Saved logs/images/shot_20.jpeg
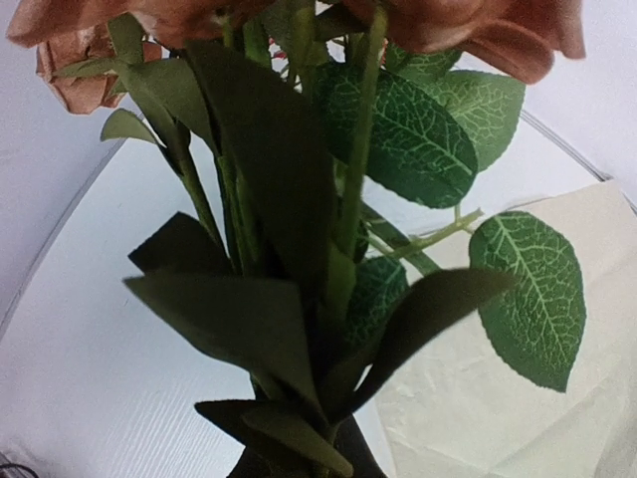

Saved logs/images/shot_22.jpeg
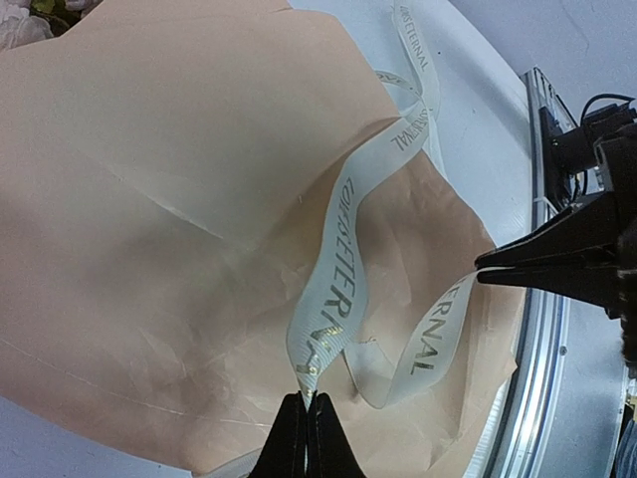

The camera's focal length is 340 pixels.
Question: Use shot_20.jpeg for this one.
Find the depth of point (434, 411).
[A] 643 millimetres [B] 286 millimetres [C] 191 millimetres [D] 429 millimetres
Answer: B

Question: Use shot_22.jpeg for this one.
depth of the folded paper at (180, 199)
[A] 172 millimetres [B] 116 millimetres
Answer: B

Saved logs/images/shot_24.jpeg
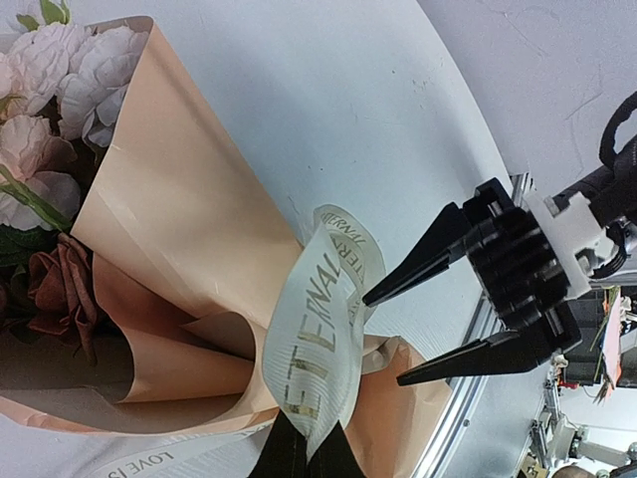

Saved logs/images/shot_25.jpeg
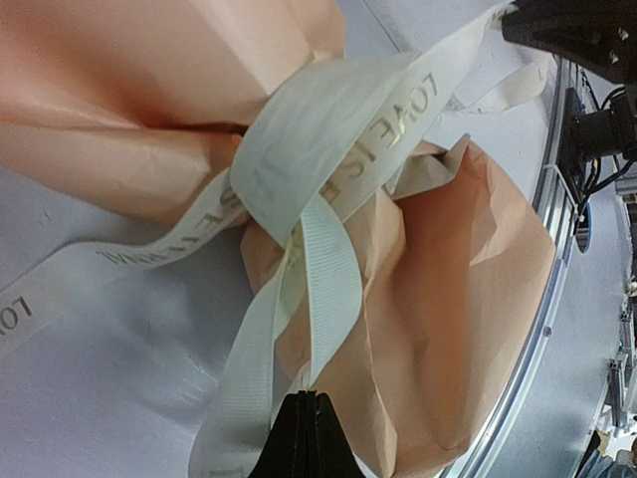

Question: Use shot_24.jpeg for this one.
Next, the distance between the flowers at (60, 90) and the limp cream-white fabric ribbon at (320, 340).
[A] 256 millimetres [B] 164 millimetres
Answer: B

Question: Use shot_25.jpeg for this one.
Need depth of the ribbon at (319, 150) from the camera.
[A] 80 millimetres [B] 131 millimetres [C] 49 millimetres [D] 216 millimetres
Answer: A

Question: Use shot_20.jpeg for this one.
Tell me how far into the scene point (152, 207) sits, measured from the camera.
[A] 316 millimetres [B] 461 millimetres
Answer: A

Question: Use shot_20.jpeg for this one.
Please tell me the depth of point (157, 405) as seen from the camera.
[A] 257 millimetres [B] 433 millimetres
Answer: A

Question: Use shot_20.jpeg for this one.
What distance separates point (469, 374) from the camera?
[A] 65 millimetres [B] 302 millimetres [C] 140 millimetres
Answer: B

